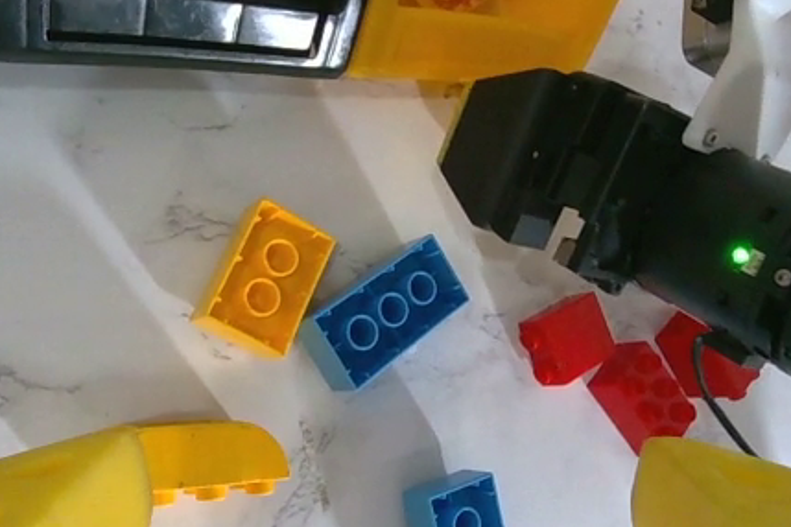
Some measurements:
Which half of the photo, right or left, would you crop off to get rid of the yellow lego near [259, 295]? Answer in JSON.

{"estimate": "left"}

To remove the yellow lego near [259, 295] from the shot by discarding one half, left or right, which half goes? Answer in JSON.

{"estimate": "left"}

